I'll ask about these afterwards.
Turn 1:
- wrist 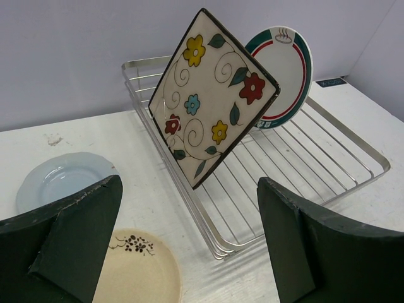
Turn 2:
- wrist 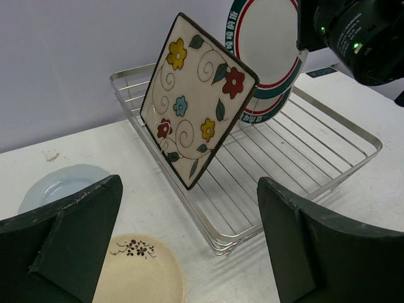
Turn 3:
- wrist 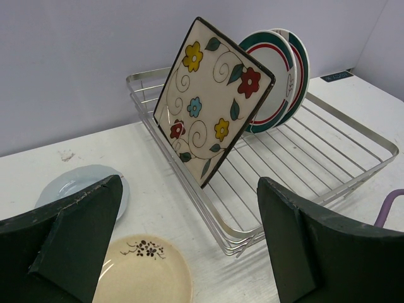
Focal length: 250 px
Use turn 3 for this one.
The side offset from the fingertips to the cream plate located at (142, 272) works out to 7.0 centimetres left.
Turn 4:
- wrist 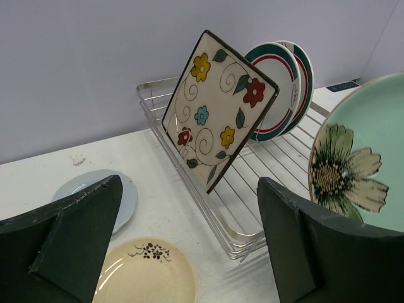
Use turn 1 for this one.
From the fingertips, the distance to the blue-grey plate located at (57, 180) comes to 34.1 centimetres.
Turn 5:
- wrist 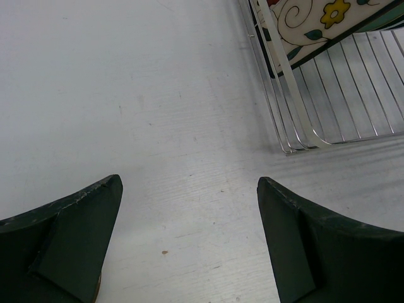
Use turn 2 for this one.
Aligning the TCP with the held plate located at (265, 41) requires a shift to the right.
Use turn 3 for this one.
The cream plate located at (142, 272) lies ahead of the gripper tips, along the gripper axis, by 0.7 centimetres.
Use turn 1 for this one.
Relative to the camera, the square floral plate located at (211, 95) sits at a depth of 37.6 centimetres.
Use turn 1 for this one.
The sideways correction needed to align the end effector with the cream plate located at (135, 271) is 7.7 centimetres left.
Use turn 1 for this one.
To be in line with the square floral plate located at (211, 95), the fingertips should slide 2.6 centimetres right.
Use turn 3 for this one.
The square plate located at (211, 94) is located 26.6 centimetres from the end effector's fingertips.
